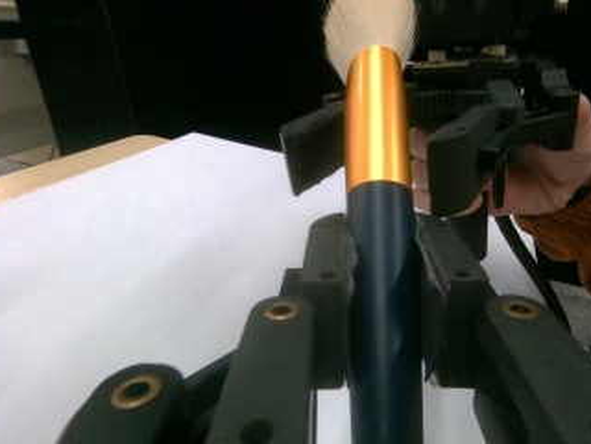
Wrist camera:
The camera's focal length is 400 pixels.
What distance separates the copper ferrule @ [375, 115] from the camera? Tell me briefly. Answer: That's 0.094 m.
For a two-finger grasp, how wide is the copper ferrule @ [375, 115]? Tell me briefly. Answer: The copper ferrule @ [375, 115]: about 0.014 m.
